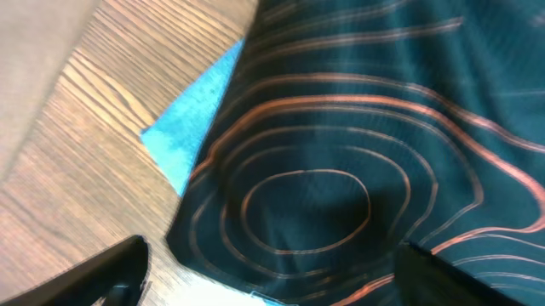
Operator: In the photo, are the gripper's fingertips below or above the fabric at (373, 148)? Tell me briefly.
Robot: In the photo, the gripper's fingertips are below the fabric at (373, 148).
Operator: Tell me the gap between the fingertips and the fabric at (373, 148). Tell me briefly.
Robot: 13.3 cm, roughly.
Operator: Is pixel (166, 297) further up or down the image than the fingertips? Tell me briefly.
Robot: In the image, pixel (166, 297) appears further down.
